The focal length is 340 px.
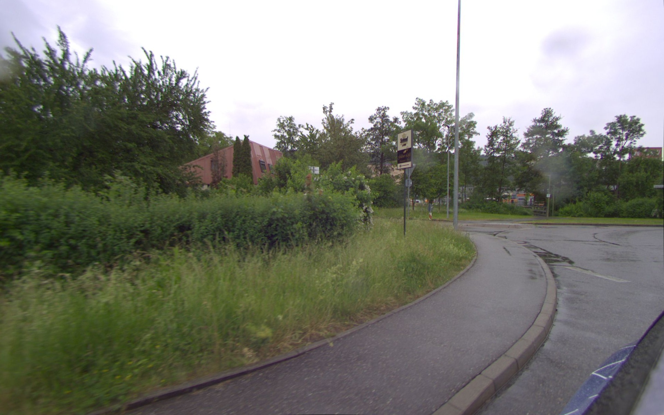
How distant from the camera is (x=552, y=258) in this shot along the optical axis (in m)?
8.38

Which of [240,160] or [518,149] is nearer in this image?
[240,160]

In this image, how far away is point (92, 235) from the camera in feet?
14.1

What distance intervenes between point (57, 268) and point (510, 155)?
51.7 m

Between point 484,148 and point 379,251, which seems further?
point 484,148

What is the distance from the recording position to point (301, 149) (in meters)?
45.1

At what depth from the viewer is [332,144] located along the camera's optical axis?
15.6 meters

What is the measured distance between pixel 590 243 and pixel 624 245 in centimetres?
84

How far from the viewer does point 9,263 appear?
3.82m

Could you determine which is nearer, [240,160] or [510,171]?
[240,160]

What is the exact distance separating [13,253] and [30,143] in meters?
10.7

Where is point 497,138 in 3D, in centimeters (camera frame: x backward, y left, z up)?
(-4699, -2330, 863)

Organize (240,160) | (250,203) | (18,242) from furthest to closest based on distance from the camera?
(240,160) → (250,203) → (18,242)

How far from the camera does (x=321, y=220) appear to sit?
673 centimetres

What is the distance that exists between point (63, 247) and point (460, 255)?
6988mm

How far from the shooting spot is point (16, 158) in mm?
11417

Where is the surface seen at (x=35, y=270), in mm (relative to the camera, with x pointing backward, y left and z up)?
(-3912, 3329, -736)

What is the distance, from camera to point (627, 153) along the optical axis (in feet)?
168

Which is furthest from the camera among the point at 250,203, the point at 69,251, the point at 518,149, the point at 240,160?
the point at 518,149

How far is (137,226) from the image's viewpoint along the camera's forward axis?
459 centimetres

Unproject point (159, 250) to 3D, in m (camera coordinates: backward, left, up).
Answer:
(-4.97, 2.44, -0.65)

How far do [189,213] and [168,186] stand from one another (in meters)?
12.8

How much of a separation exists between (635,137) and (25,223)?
69.2 m
